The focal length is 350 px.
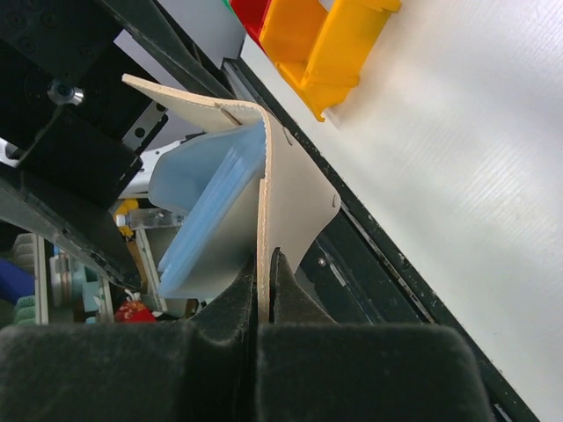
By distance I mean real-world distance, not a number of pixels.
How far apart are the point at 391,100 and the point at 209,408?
38.1cm

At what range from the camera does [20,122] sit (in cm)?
17.3

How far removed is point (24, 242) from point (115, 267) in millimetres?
2566

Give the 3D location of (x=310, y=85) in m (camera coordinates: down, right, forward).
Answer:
(-0.140, 0.029, 0.380)

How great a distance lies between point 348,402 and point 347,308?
17.63 inches

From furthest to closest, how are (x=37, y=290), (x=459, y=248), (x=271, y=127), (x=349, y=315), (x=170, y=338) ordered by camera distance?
(x=37, y=290) → (x=349, y=315) → (x=459, y=248) → (x=271, y=127) → (x=170, y=338)

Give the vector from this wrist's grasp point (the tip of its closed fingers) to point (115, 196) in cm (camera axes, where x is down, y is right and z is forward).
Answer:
(-2.9, -9.2, 5.2)

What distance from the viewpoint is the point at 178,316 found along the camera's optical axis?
6.951 ft

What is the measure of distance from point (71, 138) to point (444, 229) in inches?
12.35

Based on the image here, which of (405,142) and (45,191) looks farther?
(405,142)

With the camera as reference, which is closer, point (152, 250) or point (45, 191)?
point (45, 191)

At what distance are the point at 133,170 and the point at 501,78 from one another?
0.292 metres

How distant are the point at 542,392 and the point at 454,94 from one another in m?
0.262

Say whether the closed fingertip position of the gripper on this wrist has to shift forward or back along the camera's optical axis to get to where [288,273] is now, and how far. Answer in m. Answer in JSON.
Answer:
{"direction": "back", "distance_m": 0.034}

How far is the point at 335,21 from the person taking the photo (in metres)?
0.337

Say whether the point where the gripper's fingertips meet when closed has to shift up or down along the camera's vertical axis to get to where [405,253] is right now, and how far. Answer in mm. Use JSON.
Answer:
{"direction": "down", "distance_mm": 24}

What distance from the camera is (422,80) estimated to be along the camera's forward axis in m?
0.341

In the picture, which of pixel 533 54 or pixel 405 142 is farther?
pixel 405 142

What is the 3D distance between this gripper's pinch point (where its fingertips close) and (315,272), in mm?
370

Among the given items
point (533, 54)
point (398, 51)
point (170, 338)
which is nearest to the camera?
point (170, 338)

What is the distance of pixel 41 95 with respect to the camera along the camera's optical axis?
174 mm

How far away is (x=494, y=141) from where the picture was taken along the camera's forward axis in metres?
0.289

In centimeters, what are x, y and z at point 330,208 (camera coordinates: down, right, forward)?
(-0.2, 2.5, 18.6)

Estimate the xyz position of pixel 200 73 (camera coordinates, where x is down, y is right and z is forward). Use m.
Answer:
(-0.058, -0.035, 0.143)

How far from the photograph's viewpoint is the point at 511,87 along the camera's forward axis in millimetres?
275

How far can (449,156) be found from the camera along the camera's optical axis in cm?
32.4

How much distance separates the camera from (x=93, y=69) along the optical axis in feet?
0.591
